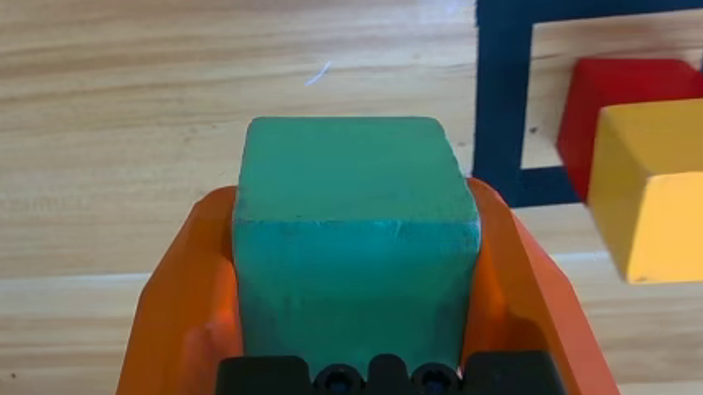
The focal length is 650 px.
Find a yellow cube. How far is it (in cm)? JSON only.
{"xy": [690, 181], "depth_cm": 17.2}
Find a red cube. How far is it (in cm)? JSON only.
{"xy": [603, 81], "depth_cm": 22.1}
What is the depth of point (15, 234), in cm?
29.8
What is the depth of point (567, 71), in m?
0.241
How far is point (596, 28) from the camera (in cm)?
23.1
